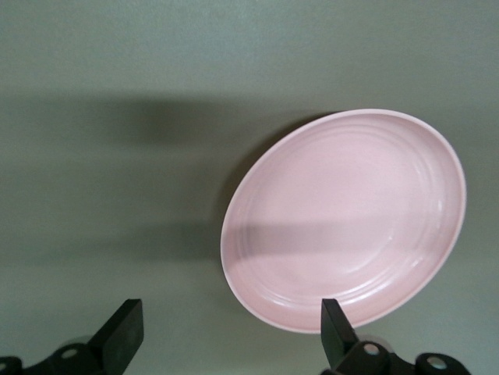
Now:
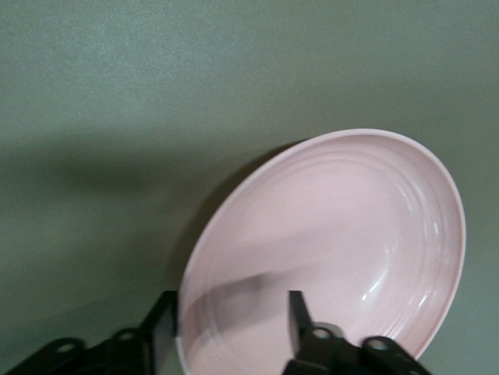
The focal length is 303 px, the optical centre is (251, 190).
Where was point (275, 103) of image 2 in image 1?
[350, 81]
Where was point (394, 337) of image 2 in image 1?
[389, 286]
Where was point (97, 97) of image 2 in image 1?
[229, 48]
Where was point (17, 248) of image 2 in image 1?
[152, 140]
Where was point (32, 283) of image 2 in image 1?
[154, 167]
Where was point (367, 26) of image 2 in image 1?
[442, 34]
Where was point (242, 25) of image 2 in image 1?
[343, 16]
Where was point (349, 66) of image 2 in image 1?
[417, 65]
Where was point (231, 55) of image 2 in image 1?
[328, 37]
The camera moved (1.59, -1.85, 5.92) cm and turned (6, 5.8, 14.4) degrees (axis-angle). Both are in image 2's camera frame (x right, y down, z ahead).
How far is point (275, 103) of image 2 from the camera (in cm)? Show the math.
Same point in image 1: (350, 81)
Lens distortion: small
With the camera's turn undone = (350, 81) rotated by (-6, -5.8, -14.4) degrees = (290, 101)
Shift in x = 290 - 275 = 15 px
Pixels from centre = 290 - 251 = 39 px
Depth = (focal length * move right - pixels from centre * move ahead) / shift = (303 * 1.59 - 39 * 5.92) / 15 = (481.77 - 230.88) / 15 = 250.89 / 15 = 16.7 cm
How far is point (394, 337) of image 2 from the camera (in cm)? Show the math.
Same point in image 1: (389, 286)
Lens distortion: small
With the camera's turn undone = (389, 286) rotated by (-6, -5.8, -14.4) degrees = (380, 283)
Shift in y = 283 - 337 = -54 px
Pixels from centre = 283 - 190 = 93 px
Depth = (focal length * move down - pixels from centre * move ahead) / shift = (303 * (-1.85) - 93 * 5.92) / (-54) = (-560.55 - 550.56) / (-54) = -1111.11 / (-54) = 20.6 cm
